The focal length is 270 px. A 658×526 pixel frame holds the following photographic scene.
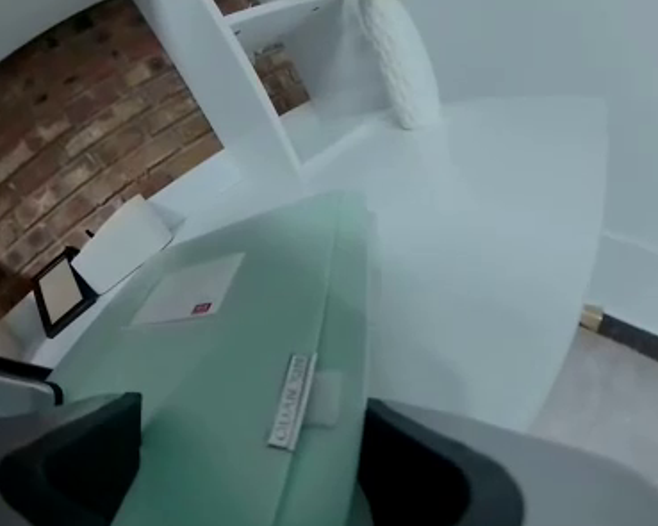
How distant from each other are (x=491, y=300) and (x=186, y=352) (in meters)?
0.151

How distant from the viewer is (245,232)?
16.0 centimetres

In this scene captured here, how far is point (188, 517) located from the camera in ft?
0.167

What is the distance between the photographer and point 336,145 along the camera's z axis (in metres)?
0.449

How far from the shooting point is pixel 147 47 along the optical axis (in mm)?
412

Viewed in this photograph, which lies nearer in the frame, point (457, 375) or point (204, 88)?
point (457, 375)

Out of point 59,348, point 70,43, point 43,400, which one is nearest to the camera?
point 43,400

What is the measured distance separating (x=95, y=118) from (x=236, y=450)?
2.169 feet

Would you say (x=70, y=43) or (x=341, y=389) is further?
(x=70, y=43)

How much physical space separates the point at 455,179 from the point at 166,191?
1.661 feet

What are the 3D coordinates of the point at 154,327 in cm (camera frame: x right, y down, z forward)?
(-8.8, 3.4, 11.6)

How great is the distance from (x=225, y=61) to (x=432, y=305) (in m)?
0.408

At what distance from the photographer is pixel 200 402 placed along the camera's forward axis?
8.4 centimetres

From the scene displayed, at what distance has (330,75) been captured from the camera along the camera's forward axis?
1.762ft

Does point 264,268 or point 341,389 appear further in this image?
point 264,268

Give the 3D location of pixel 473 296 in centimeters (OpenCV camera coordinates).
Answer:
(7.7, 1.7, 14.4)

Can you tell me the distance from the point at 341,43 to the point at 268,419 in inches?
24.52

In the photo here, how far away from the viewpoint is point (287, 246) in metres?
0.135

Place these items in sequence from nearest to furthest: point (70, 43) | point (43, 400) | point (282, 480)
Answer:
point (282, 480)
point (43, 400)
point (70, 43)

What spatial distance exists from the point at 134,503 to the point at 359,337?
9.4cm

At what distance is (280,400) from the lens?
78 mm

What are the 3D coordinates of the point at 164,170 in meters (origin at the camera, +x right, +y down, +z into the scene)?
(-0.360, -0.219, 0.516)

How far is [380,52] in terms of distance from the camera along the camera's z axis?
0.332 metres
